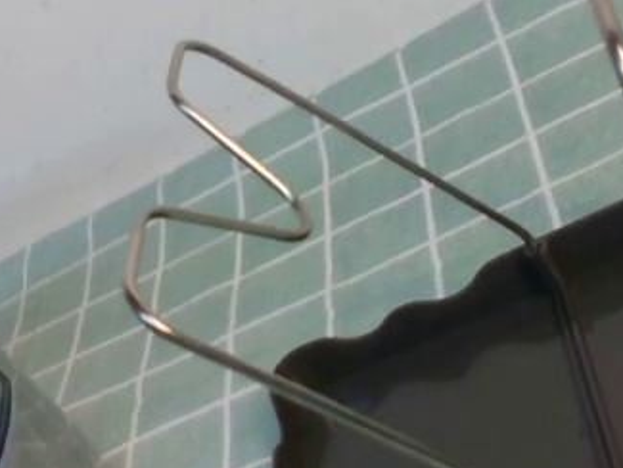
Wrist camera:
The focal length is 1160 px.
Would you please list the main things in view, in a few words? Bent metal wire, dark wavy-edged tray, green gridded surface, pale surface
Give the 3D distance separating the spot at [115, 188] and the rack at pixel [378, 436]. (Unit: millimetres) 314 mm.
From this vantage point, how far off is the spot at [466, 378], in millimetres? 411 mm.
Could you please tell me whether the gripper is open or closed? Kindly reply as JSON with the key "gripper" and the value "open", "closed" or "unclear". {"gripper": "unclear"}
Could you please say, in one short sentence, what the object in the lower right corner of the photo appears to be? It appears to be a dark tray with a wavy edge.
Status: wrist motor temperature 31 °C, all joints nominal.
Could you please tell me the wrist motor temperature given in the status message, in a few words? 31 °C
